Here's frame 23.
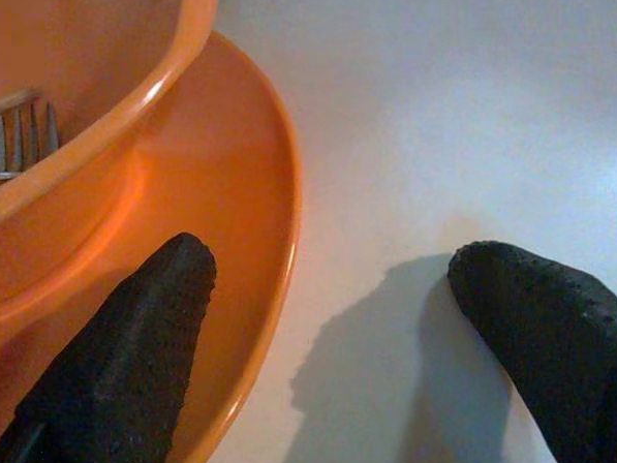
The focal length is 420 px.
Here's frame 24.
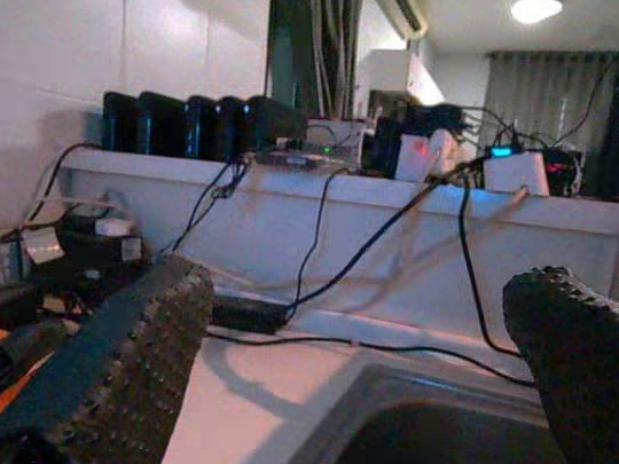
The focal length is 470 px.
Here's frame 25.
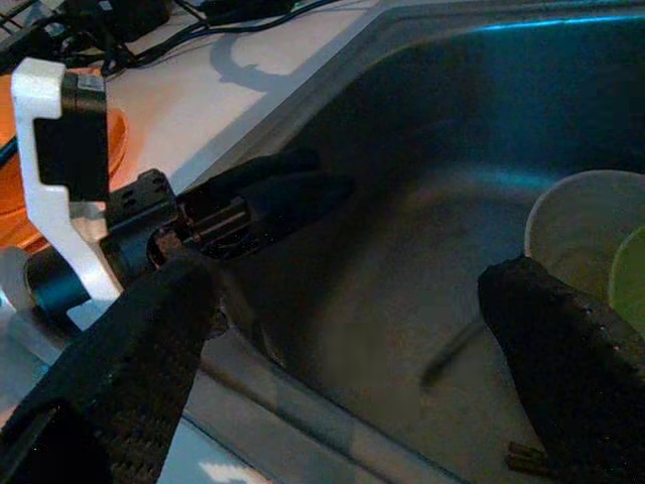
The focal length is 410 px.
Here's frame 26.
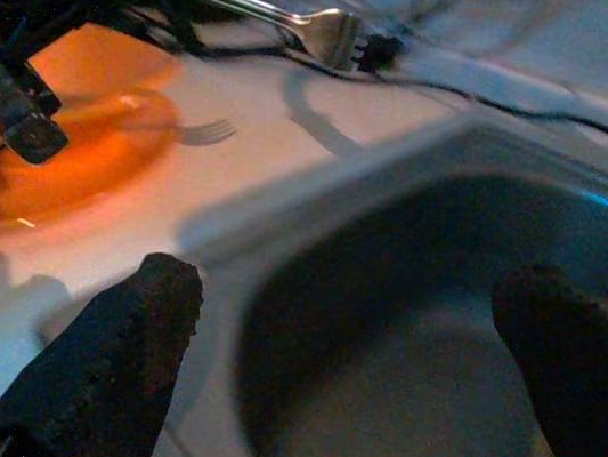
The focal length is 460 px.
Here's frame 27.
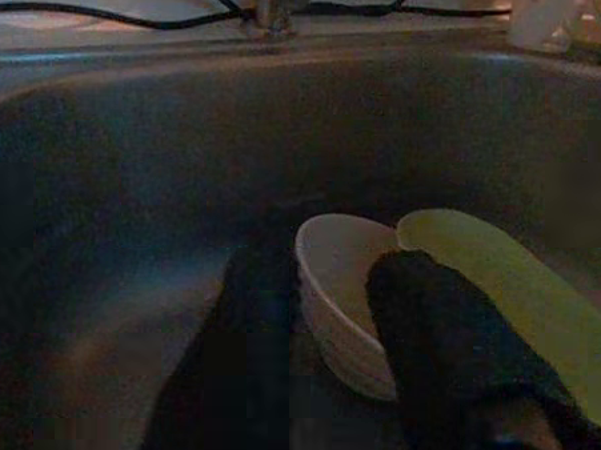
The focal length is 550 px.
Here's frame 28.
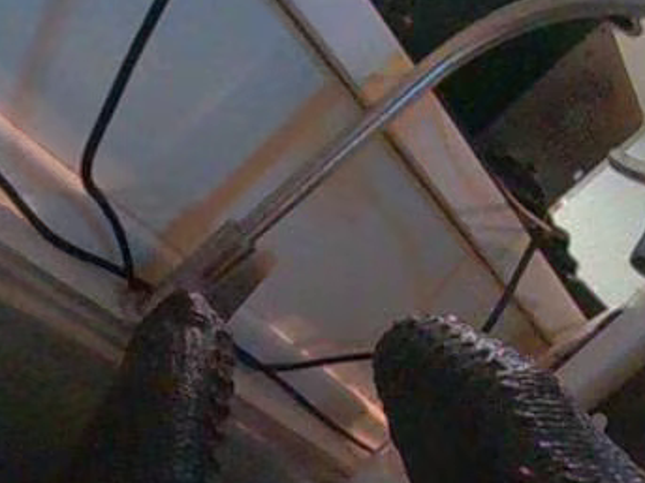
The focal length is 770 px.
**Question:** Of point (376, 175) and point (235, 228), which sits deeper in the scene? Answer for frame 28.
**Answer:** point (376, 175)

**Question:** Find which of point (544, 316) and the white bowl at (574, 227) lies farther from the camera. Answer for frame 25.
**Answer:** white bowl at (574, 227)

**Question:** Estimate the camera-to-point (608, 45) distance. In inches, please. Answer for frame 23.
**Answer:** 6.6

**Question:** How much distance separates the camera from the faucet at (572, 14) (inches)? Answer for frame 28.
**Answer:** 16.5

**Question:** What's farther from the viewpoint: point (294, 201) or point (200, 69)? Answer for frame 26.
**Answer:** point (200, 69)

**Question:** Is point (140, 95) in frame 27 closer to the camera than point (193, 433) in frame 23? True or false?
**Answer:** False

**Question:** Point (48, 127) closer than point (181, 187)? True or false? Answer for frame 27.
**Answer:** True

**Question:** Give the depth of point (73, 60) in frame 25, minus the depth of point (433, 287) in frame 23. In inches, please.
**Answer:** 15.9

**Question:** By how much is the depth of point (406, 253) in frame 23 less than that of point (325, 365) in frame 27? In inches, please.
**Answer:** 8.7

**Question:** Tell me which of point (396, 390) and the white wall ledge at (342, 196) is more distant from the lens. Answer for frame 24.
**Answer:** white wall ledge at (342, 196)

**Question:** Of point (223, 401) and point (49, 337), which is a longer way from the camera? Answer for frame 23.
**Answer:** point (49, 337)

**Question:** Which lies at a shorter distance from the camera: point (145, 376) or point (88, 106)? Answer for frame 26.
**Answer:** point (145, 376)

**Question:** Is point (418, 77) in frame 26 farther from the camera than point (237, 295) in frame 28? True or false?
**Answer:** True

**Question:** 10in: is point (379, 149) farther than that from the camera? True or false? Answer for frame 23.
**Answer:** False

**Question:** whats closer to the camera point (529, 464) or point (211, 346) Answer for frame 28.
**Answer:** point (529, 464)

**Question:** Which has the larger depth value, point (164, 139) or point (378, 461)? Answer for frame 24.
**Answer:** point (164, 139)

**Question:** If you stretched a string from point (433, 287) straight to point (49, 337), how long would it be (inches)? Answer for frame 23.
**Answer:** 3.9

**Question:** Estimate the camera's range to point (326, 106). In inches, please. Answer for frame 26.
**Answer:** 17.8

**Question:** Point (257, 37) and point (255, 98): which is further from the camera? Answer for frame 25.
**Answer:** point (257, 37)

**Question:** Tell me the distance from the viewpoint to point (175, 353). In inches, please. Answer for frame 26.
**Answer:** 3.4

